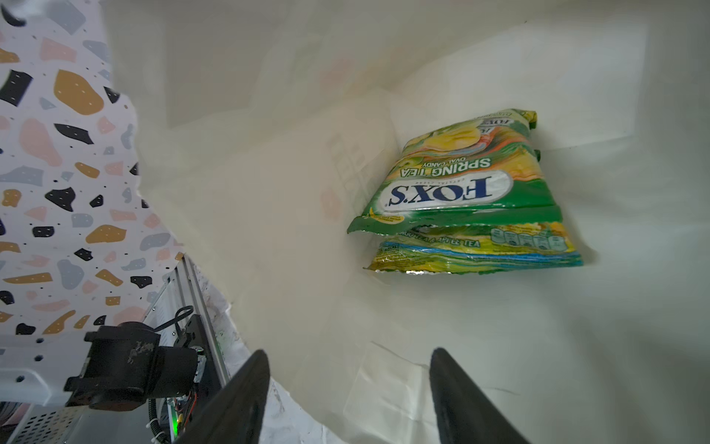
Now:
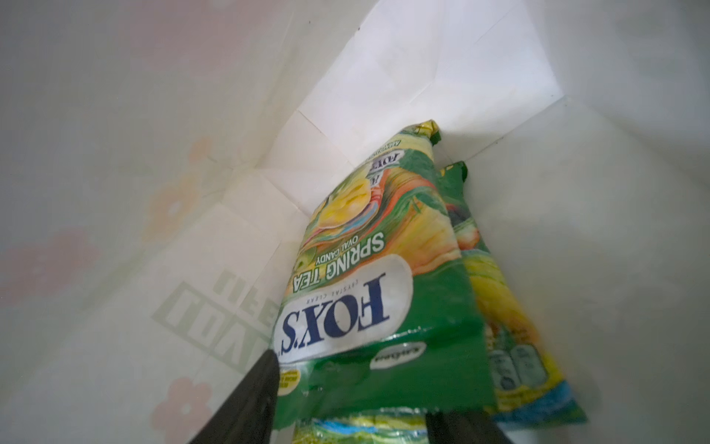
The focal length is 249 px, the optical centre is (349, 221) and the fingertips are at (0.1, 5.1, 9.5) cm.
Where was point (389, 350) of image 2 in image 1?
[489, 208]
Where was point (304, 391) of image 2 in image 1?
[411, 221]
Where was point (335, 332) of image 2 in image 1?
[443, 198]
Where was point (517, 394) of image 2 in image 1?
[547, 251]
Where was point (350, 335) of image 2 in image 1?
[456, 201]
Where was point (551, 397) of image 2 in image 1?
[566, 255]
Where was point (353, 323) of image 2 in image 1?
[458, 197]
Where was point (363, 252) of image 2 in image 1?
[471, 166]
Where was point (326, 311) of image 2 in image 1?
[434, 189]
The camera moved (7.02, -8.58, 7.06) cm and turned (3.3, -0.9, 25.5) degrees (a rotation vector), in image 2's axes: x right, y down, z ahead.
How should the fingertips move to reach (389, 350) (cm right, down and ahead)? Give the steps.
In image 1: (489, 208)
Lens distortion: small
With the camera's turn undone = (489, 208) rotated by (-3.3, 0.9, -25.5) degrees = (477, 162)
Disparity in y = 162 - 350 = -188 px
Pixels from centre = 162 - 221 = -59 px
Depth = (focal length · move down - pixels from centre · move ahead) / disparity = (249 · (-8.58) - (-59) · 7.06) / (-188) = (-2136.42 - (-416.54)) / (-188) = -1719.88 / (-188) = 9.1 cm
Right of the camera ≈ 1.5 cm
Down from the camera ≈ 4.4 cm
Offset = (right, down, depth) - fingertips = (1.5, 4.4, 9.1) - (0.1, 5.1, 9.5) = (1.4, -0.7, -0.4) cm
If I closed now, would that point be between the fingertips? yes
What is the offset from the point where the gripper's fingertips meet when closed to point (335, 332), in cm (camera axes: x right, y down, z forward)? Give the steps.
In image 1: (443, 198)
Lens distortion: small
With the camera's turn undone = (443, 198) rotated by (-3.3, 0.9, -25.5) degrees = (431, 173)
Disparity in y = 173 - 332 = -159 px
Pixels from centre = 173 - 221 = -48 px
Depth = (focal length · move down - pixels from centre · move ahead) / disparity = (249 · (-8.58) - (-48) · 7.06) / (-159) = (-2136.42 - (-338.88)) / (-159) = -1797.54 / (-159) = 11.3 cm
Right of the camera ≈ -0.7 cm
Down from the camera ≈ 4.7 cm
Offset = (right, down, depth) - fingertips = (-0.7, 4.7, 11.3) - (0.1, 5.1, 9.5) = (-0.8, -0.4, 1.8) cm
If I closed now, would that point be between the fingertips? no
